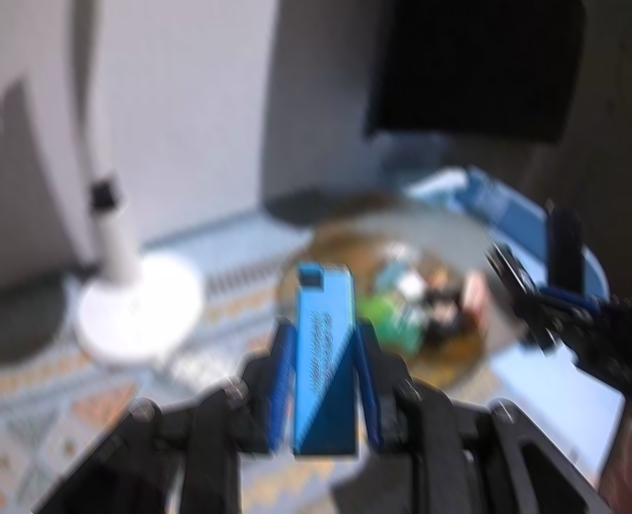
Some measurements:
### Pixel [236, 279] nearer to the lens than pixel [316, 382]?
No.

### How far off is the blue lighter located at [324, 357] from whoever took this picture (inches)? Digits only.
4.4

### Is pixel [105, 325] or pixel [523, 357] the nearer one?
pixel [105, 325]

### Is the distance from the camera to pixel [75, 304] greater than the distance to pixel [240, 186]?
No.

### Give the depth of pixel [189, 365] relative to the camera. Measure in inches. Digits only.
10.3

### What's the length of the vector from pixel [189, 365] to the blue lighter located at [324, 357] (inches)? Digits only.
8.0

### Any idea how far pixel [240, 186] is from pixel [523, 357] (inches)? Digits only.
17.5

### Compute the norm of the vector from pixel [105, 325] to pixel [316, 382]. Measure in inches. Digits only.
11.0

